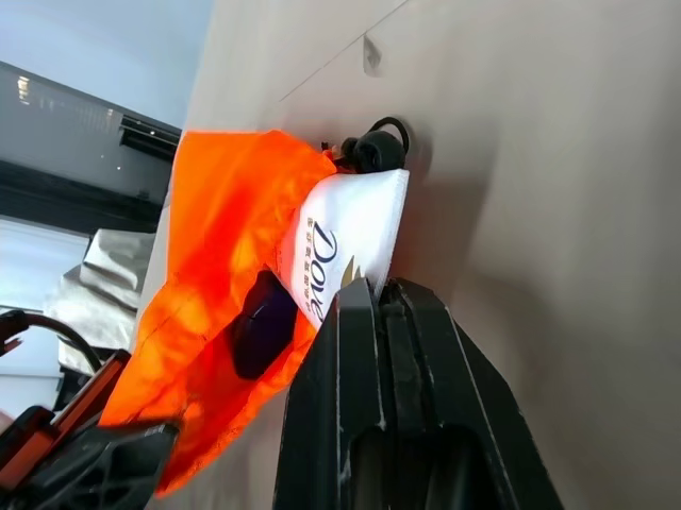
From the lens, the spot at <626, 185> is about 80 mm away.
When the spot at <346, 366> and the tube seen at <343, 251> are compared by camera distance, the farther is the tube seen at <343, 251>.
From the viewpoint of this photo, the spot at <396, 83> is 153 mm away.
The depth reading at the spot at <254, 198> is 151 mm.
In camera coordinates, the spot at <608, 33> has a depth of 90 mm.
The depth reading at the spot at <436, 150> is 128 mm.
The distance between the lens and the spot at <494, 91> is 113 mm.
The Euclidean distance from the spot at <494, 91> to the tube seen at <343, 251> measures 60 mm.
